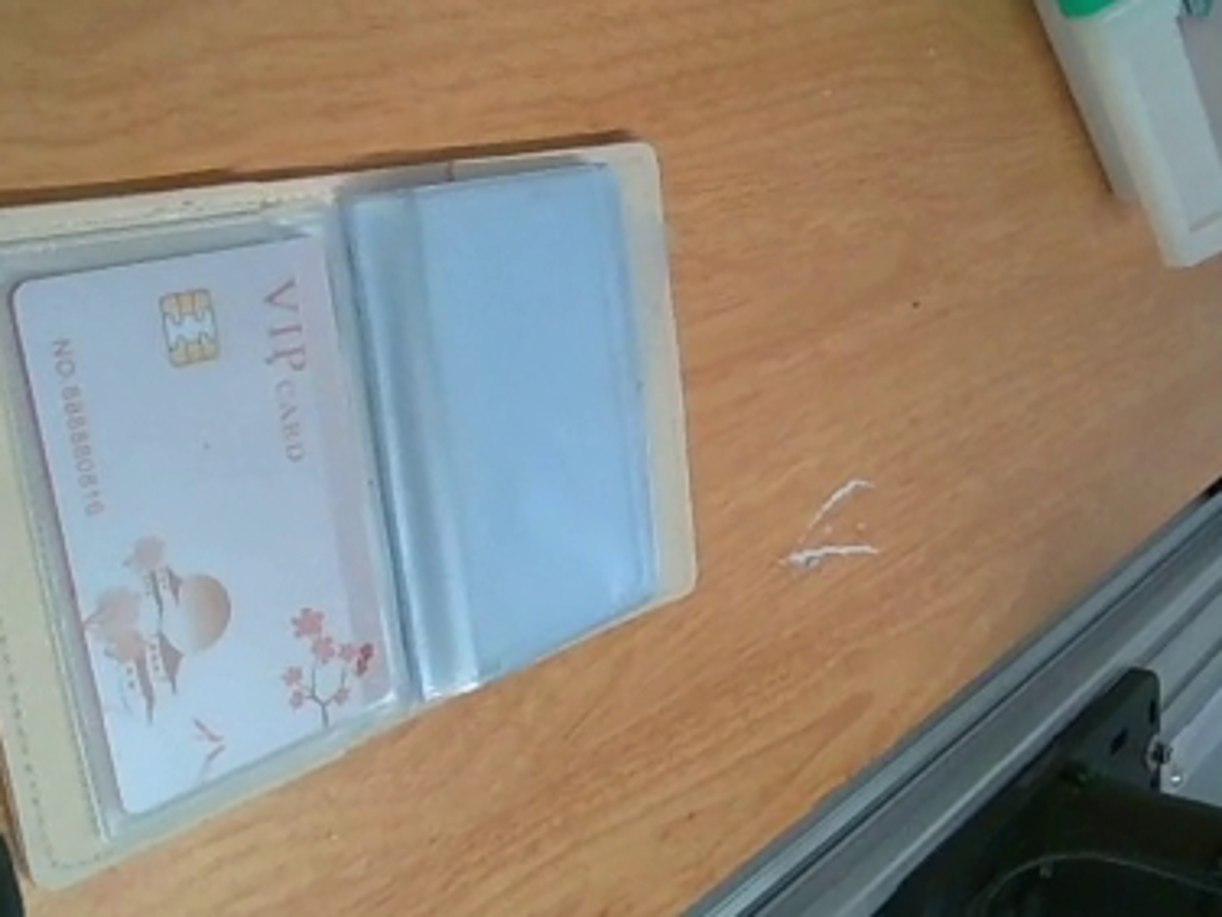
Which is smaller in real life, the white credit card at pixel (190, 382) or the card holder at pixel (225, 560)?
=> The white credit card
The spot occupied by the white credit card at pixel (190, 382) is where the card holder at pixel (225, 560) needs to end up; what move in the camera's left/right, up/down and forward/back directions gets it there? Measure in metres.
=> 0.004 meters left, then 0.029 meters up, then 0.007 meters back
